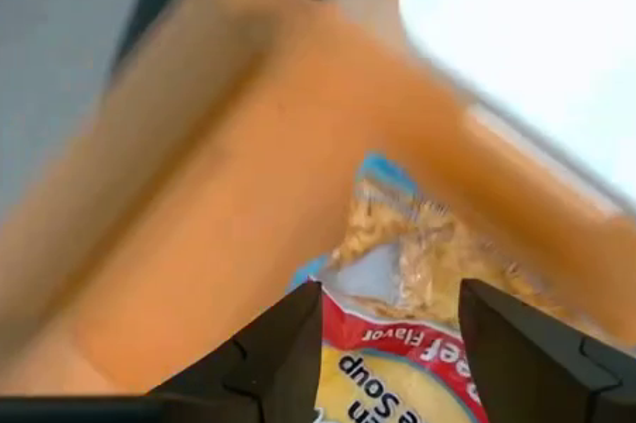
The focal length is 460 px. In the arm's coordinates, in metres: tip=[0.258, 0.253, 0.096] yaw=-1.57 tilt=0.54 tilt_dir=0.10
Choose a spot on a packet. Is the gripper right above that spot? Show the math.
Packet: pixel (401, 308)
Going straight down, the gripper lands at: (382, 297)
Error right in the image ≈ 0.007 m
Error up in the image ≈ -0.004 m
Image right, in the arm's axes = (cos(yaw), sin(yaw)) = (cos(-1.57), sin(-1.57)) = (0.001, -1.000)
Image up, in the arm's axes = (-sin(yaw), cos(yaw)) = (1.000, 0.001)
Move = error right × image right + error up × image up = 0.007 × (0.001, -1.000) + (-0.004) × (1.000, 0.001) = (-0.004, -0.007) m
Target = tip + move = (0.258, 0.253) + (-0.004, -0.007) = (0.254, 0.246) m
Distance to move = √((-0.004)² + (-0.007)²) = 0.008 m
Lined up (within 0.02 m)? 0.008 < 0.02, so yes
